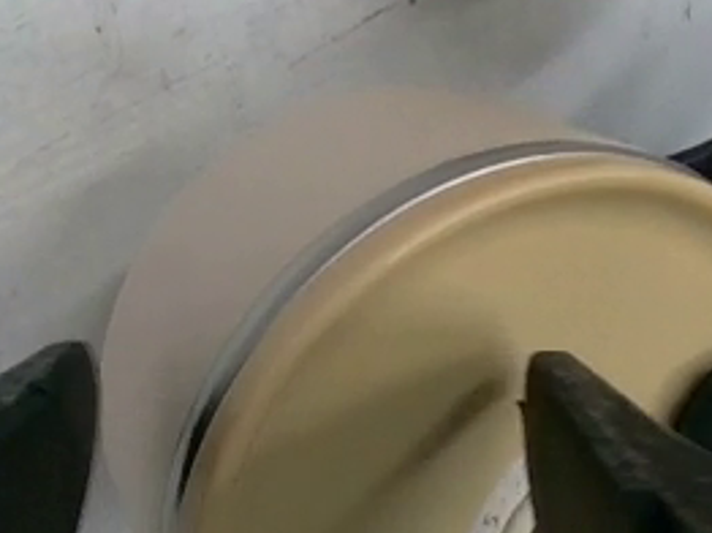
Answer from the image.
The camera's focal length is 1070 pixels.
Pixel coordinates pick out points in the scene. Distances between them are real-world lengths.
[request] Please estimate how far the spot at pixel (705, 295) lies from the spot at pixel (199, 305). Tell me briefly.
[reply] Somewhere around 79 millimeters.
[request] How much farther into the scene does the spot at pixel (218, 229) lie than the spot at pixel (398, 417)? Tell me briefly.
[reply] by 23 millimeters
[request] What's the z-distance of the spot at pixel (705, 295) from the camera? Answer in a sentence.
[reply] It's about 168 millimeters away.
[request] What's the depth of the spot at pixel (346, 382) in this frame? Tell me briefly.
[reply] Somewhere near 144 millimeters.
